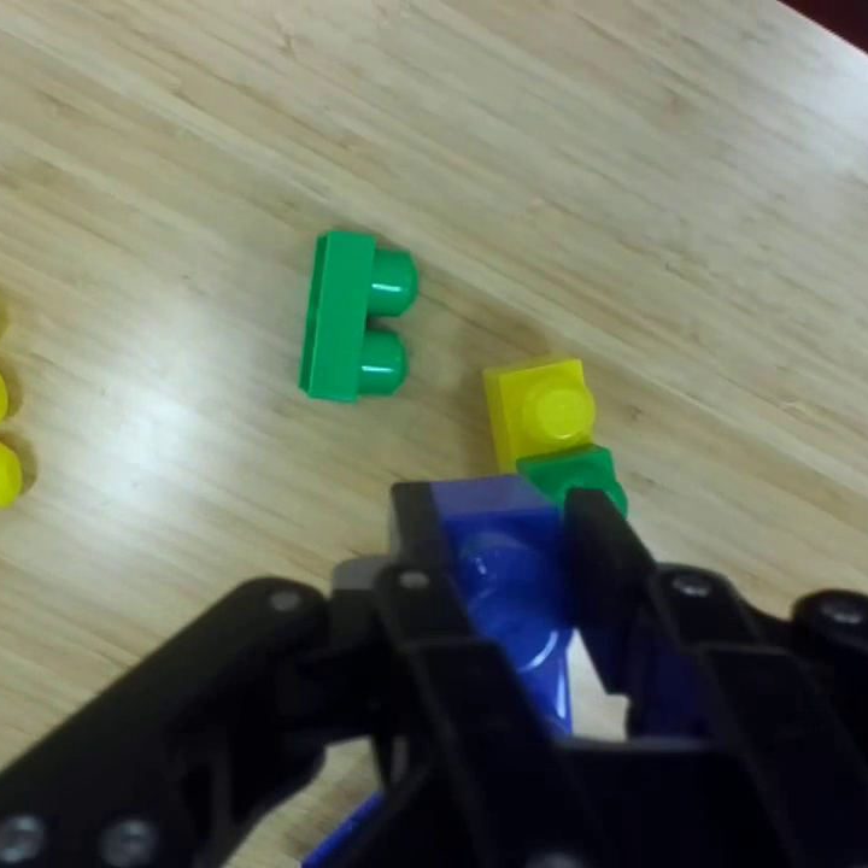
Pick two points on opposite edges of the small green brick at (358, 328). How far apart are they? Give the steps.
Real size ≈ 6.3 cm
Endpoints: (350, 401), (370, 235)
Apparent size = √((370 − 350)² + (401 − 235)²) = 167 px
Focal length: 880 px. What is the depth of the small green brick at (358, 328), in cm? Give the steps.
Distance from the camera = focal length × real size ÷ apparent size = 880 × 6.3 ÷ 167 = 33.2 cm
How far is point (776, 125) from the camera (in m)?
0.357
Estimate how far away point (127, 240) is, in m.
0.359
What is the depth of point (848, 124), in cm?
35.8
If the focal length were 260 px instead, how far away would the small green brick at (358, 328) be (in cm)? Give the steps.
Distance from the camera = focal length × real size ÷ apparent size = 260 × 6.3 ÷ 167 = 9.8 cm
